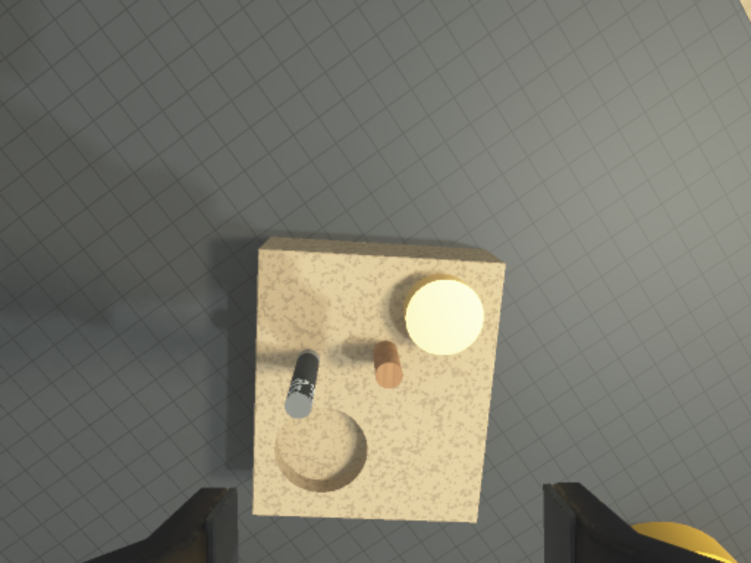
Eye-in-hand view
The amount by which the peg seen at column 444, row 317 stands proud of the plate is 0.5 in.
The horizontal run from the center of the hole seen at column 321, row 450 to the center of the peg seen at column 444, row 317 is 3.2 in.
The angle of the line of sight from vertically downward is 12°.
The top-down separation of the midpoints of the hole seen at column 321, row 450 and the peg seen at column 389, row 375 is 2.1 in.
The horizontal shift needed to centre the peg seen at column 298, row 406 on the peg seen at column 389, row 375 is 1.3 in.
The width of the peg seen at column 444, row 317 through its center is 1.2 in.
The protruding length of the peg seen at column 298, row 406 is 1.9 in.
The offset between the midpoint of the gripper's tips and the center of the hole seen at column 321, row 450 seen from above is 2.0 in.
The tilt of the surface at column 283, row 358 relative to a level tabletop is 0°.
